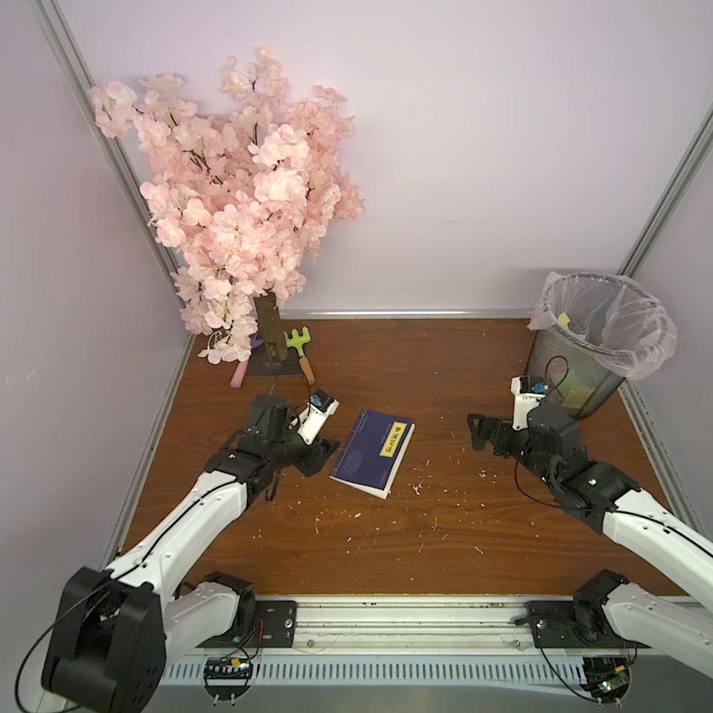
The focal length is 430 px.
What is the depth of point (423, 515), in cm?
87.5
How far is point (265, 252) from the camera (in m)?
0.685
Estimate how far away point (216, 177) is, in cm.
76.6
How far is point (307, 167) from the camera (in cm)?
59.5
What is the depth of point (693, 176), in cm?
91.3
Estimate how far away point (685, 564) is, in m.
0.469
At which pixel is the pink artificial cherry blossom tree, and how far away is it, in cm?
(252, 186), 63.1 cm
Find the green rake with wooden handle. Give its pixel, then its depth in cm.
(296, 340), 116.0 cm
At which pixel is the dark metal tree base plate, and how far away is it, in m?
(265, 360), 1.131 m
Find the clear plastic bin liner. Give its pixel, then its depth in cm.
(621, 325), 93.6 cm
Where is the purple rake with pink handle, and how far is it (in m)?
(237, 378), 1.075 m
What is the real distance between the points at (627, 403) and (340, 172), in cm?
87.5
